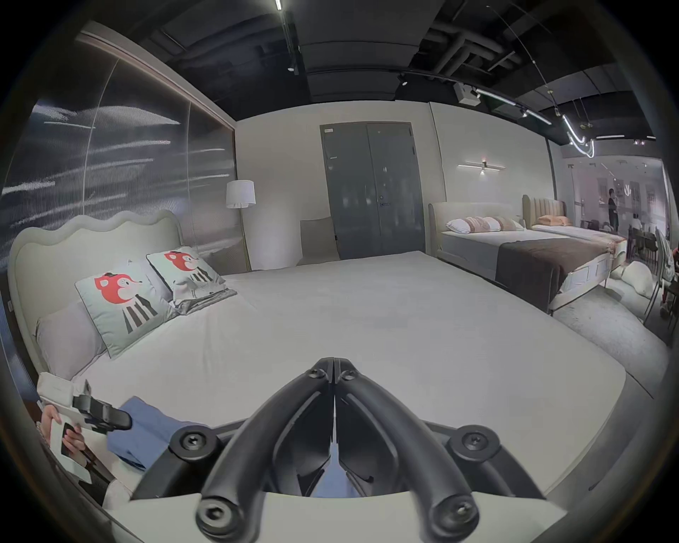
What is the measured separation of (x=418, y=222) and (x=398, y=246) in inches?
20.45

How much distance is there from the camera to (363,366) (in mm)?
390

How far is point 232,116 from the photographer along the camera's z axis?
2.401m

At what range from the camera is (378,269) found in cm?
109.2

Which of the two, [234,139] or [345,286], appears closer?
[345,286]

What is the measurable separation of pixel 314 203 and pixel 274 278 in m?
1.951

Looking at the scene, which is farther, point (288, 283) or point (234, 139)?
point (234, 139)

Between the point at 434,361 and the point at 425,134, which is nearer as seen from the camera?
the point at 434,361

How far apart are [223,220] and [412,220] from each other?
107.67 inches

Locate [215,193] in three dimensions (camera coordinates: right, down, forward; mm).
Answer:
(-1568, -1005, 2114)

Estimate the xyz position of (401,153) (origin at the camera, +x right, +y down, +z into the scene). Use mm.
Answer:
(948, -1830, 2662)

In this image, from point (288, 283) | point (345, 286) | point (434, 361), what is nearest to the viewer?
point (434, 361)

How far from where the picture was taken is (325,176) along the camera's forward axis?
108.06 inches

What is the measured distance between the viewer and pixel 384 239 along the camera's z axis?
3005 mm

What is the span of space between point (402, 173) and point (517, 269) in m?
2.173

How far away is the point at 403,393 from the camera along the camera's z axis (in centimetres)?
30.1

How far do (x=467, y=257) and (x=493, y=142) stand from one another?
2691 mm

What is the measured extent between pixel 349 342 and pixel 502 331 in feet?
1.331

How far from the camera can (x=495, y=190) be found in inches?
108.43

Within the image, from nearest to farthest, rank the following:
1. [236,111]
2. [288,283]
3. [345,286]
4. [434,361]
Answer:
[434,361], [345,286], [288,283], [236,111]

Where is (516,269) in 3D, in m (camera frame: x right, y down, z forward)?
(1.479, -0.024, 1.252)

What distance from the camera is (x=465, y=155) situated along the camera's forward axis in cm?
261.6

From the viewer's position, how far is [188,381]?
34.4 cm
